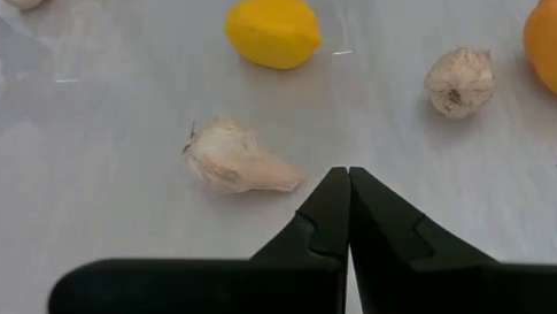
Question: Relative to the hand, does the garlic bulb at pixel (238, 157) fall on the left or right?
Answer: Left for the garlic bulb at pixel (238, 157).

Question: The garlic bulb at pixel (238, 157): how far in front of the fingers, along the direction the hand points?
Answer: 83 mm more.

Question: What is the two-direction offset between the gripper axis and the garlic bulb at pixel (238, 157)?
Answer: Shift 52 mm to the left and 35 mm down.

